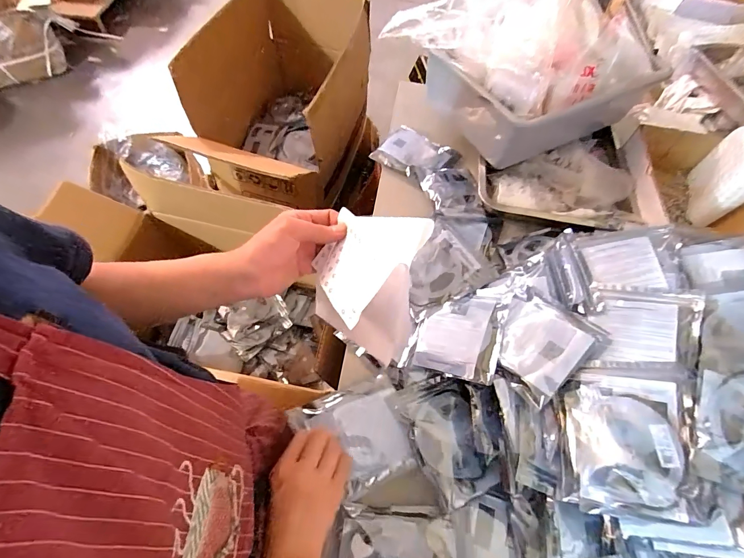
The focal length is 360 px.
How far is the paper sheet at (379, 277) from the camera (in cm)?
38.5
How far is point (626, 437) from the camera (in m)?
0.371
